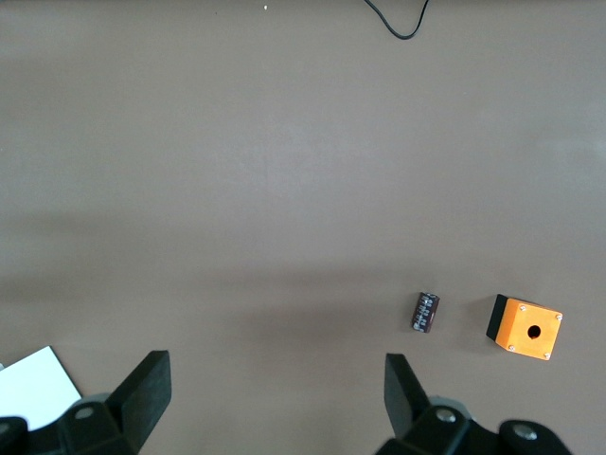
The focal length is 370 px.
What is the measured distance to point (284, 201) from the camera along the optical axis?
0.61 meters

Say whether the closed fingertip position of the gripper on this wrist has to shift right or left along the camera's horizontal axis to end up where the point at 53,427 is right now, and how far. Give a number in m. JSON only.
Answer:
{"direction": "left", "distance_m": 0.063}

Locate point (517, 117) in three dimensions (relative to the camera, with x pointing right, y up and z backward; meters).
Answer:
(0.353, 0.186, -0.605)

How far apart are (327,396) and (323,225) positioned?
299 millimetres

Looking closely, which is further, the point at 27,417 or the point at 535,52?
the point at 535,52

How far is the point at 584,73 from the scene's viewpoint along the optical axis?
60.1 centimetres

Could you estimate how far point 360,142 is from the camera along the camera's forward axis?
23.82 inches

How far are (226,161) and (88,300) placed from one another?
33.5cm

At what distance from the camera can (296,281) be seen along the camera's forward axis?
0.62 metres

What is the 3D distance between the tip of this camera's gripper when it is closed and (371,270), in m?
0.47

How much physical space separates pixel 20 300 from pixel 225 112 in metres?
0.47

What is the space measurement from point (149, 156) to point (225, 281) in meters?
0.24

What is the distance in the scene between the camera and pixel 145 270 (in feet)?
2.02

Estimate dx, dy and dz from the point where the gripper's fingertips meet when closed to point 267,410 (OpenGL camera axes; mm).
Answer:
(-55, -257, -472)

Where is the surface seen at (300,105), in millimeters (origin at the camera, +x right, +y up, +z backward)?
(-8, 202, -600)

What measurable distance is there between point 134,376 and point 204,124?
1.752ft

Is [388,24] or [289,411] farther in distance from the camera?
[289,411]

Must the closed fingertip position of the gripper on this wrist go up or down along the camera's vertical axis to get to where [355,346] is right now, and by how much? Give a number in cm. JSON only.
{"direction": "down", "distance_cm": 14.2}

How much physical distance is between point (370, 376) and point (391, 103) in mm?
464

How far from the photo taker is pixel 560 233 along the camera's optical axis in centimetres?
61.9

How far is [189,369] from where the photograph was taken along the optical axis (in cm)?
62.9

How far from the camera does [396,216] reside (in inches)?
24.19

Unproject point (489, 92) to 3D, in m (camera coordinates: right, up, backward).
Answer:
(0.304, 0.226, -0.601)

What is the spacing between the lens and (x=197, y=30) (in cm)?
58.9
